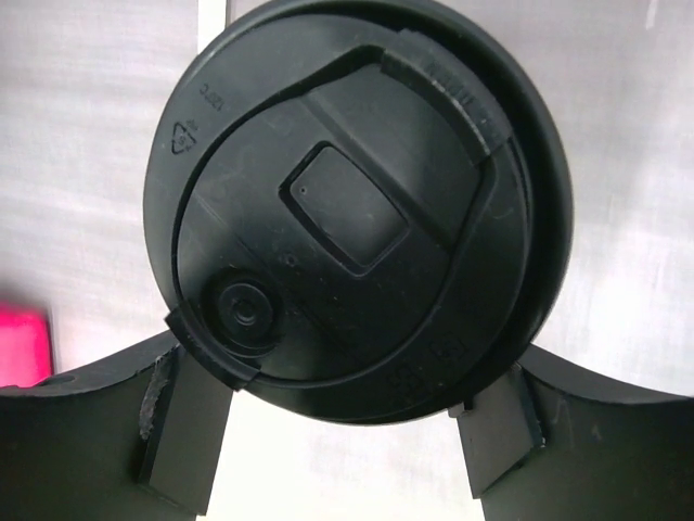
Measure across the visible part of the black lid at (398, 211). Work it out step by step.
True size ≈ 7.7 cm
Edge pixels: (145, 211), (569, 211)
Size in pixels = 569 − 145 = 424 px
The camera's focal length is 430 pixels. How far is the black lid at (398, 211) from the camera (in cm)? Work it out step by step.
Depth = focal length × true size / size in pixels = 430 × 7.7 / 424 = 7.8 cm
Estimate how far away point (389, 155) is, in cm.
6.8
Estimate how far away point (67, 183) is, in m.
0.214
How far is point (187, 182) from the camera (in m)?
0.079
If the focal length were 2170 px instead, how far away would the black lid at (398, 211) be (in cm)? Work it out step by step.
Depth = focal length × true size / size in pixels = 2170 × 7.7 / 424 = 39.4 cm
